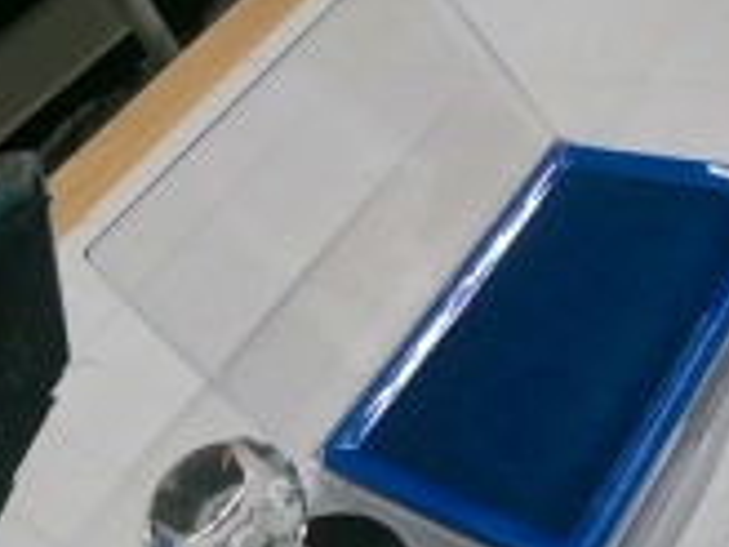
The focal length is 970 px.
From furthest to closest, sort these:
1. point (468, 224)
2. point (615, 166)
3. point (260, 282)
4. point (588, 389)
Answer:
point (468, 224) → point (615, 166) → point (260, 282) → point (588, 389)

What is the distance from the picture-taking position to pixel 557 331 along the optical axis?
0.263 metres

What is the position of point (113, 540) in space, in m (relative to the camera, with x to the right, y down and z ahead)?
(-0.077, 0.082, 0.296)

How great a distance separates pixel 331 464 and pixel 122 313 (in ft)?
0.500

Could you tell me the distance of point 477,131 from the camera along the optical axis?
1.026 feet

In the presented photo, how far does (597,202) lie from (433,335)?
0.065 meters

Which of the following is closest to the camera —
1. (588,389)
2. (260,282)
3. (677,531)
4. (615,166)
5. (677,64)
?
(677,531)

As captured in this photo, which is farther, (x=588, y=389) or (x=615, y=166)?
(x=615, y=166)

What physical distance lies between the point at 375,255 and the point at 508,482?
9.2 centimetres

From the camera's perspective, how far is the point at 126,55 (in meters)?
1.902

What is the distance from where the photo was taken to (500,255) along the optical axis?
0.958 feet

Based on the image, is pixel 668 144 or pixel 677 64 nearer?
pixel 668 144

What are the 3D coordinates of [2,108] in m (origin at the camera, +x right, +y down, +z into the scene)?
(-0.653, -0.297, 1.745)

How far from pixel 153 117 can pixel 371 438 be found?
31.8cm

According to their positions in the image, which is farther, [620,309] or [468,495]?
[620,309]

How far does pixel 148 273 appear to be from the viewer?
0.820ft

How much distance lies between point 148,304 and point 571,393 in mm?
111

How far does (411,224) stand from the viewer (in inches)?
12.11

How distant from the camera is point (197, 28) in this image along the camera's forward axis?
2.021 m

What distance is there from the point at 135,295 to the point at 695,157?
0.597ft

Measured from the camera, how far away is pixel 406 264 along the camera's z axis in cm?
31.1

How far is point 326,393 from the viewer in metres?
0.298

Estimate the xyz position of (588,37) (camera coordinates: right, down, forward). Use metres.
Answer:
(0.090, -0.094, 0.383)
